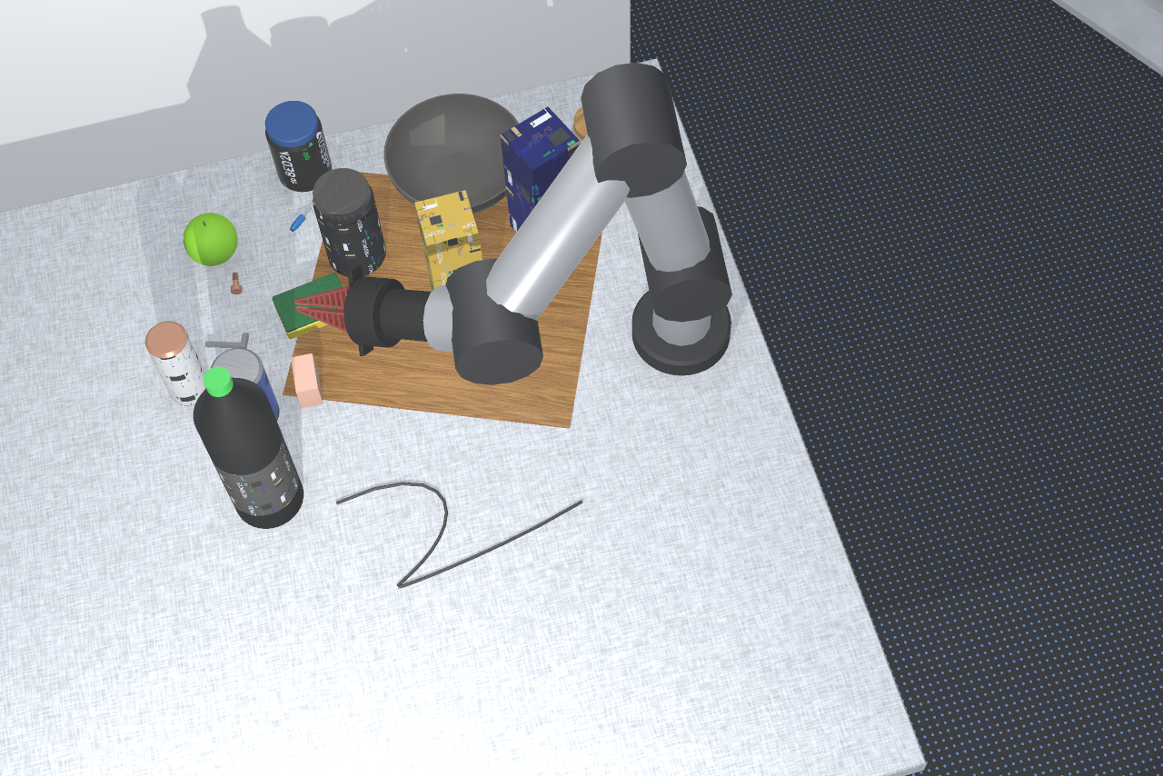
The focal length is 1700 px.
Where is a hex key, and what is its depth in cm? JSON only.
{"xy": [230, 343], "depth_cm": 225.3}
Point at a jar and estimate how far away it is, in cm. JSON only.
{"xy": [349, 221], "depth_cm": 218.8}
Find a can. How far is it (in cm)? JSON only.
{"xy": [176, 362], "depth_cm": 211.9}
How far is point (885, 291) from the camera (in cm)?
334.6
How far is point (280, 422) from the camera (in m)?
2.203
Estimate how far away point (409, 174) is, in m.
2.368
